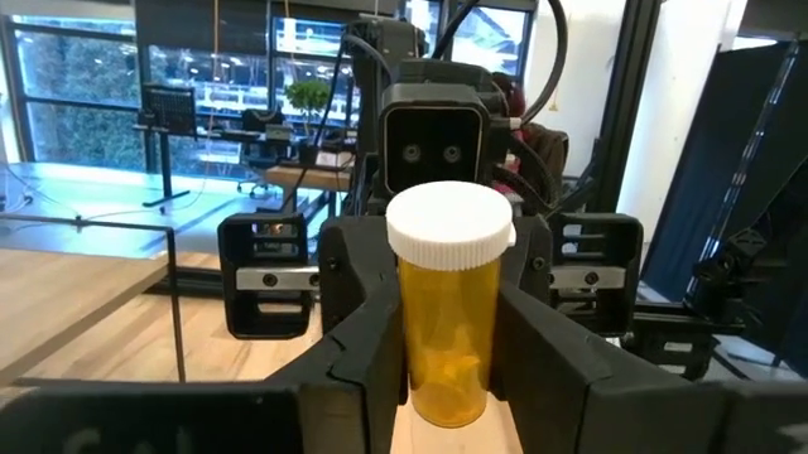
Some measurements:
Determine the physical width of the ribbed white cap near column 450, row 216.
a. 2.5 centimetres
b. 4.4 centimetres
a. 2.5 centimetres
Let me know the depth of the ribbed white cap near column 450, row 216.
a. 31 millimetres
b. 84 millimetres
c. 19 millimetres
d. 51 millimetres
b. 84 millimetres
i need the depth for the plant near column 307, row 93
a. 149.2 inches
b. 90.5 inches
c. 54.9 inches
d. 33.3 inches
b. 90.5 inches
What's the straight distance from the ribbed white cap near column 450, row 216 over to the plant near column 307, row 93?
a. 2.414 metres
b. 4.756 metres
a. 2.414 metres
